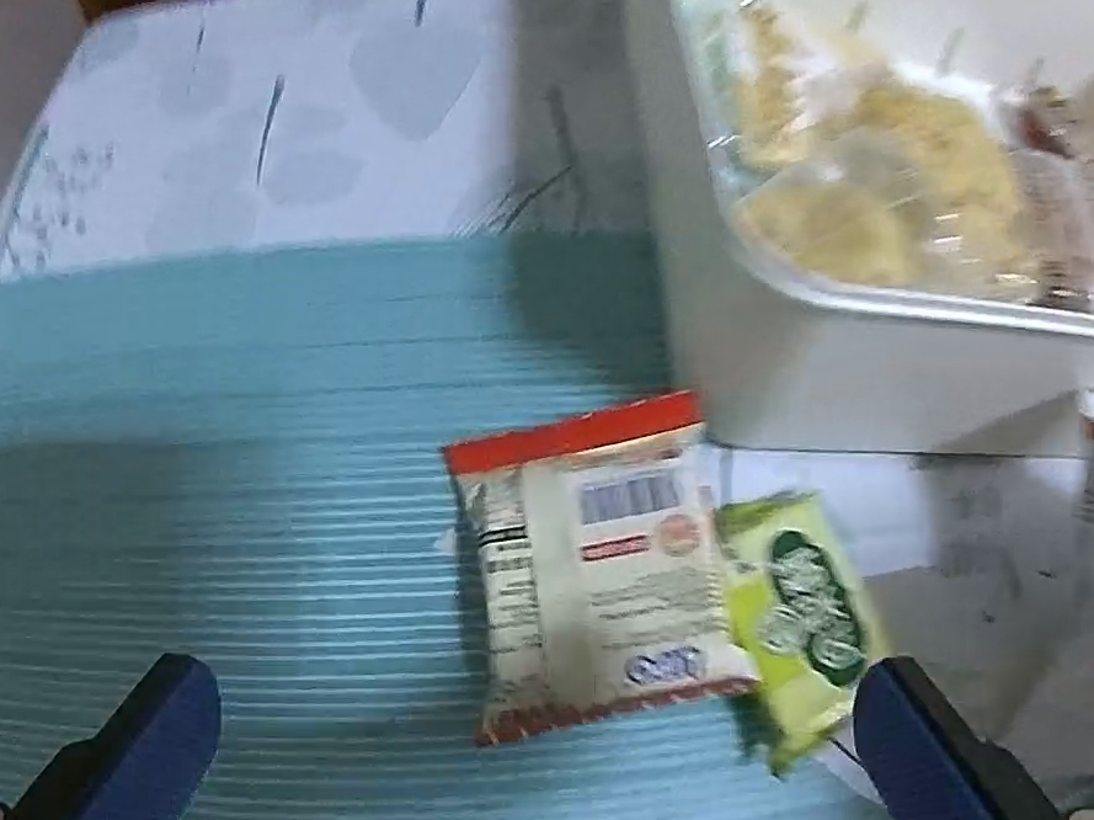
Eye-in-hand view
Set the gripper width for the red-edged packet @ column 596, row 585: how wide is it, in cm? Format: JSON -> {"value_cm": 6.1}
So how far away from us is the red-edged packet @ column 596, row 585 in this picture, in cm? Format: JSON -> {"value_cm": 18.4}
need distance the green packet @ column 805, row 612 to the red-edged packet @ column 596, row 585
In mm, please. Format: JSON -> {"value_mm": 57}
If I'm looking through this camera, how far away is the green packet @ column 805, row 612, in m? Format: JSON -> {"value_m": 0.186}
